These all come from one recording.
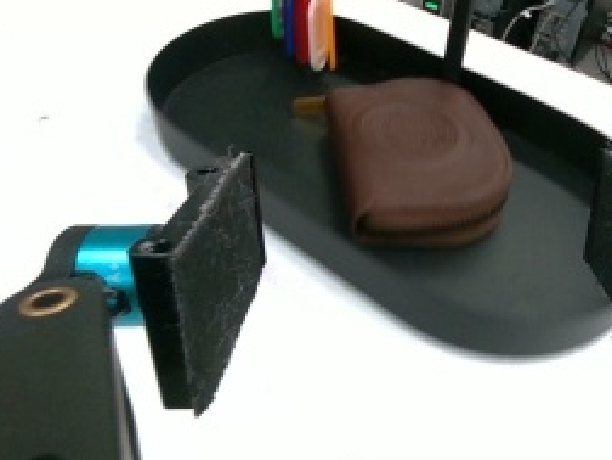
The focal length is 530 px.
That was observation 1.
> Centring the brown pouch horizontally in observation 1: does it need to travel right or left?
Left
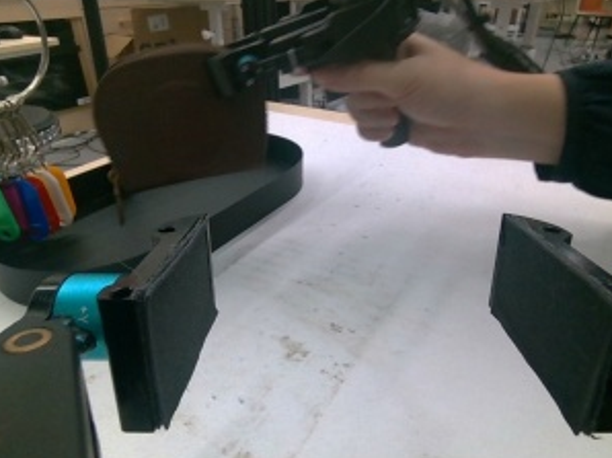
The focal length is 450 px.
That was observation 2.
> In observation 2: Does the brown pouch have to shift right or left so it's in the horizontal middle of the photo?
Right
